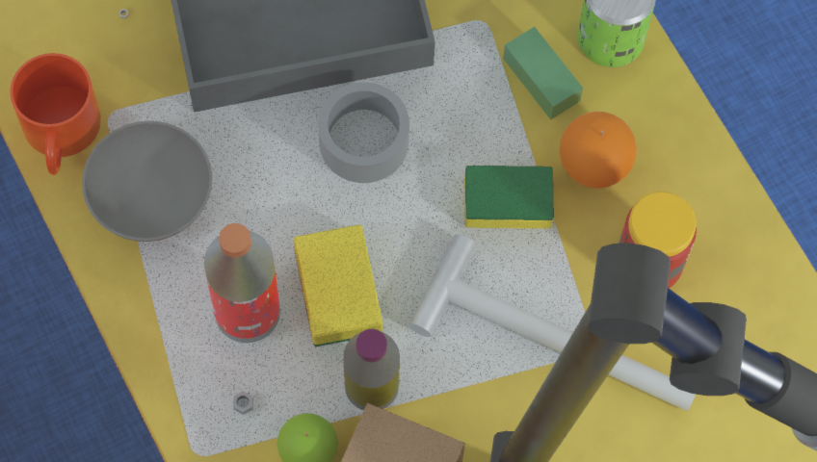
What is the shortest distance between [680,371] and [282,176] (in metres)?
0.75

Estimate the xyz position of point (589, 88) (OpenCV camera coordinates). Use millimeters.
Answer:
(197, -156, 2309)

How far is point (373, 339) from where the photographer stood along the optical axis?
2.05 metres

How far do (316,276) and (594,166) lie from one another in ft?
1.02

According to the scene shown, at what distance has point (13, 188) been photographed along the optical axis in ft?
10.18

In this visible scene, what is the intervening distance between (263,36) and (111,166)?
22.4 cm

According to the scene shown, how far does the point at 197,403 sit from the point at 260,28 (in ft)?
1.41

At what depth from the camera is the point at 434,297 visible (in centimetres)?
219.0

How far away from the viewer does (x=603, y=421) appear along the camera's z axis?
2173mm

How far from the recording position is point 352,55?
2.25 metres

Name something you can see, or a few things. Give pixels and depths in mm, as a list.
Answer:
- bottle [242,284]: 2048 mm
- hammer [520,321]: 2183 mm

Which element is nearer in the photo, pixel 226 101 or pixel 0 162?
pixel 226 101

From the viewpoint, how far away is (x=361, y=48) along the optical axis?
2.32m

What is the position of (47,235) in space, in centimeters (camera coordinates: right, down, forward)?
(-52.3, 0.6, 307.6)

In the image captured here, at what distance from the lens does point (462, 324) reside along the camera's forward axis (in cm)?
220.7

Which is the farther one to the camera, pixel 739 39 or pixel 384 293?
pixel 739 39

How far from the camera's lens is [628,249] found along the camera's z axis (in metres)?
1.53

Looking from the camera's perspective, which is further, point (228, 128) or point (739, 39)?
point (739, 39)
